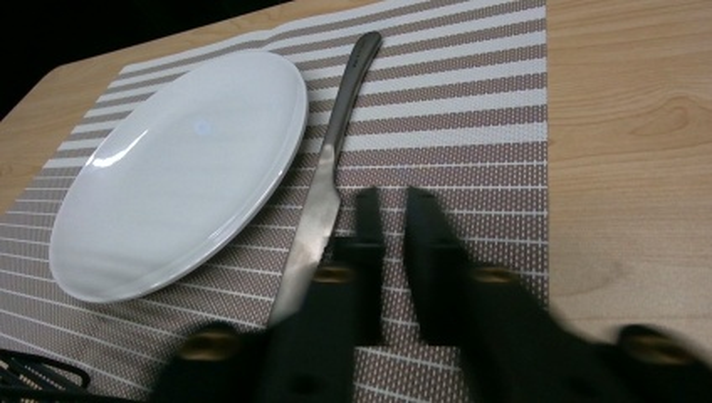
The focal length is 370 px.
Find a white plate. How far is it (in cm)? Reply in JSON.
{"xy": [180, 168], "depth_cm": 25.4}
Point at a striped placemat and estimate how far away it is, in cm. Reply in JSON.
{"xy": [471, 109], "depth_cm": 18.8}
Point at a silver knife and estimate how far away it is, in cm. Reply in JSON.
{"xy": [323, 185], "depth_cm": 19.4}
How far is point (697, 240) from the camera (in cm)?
12.0
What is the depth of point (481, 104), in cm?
18.8
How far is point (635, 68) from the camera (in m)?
0.165
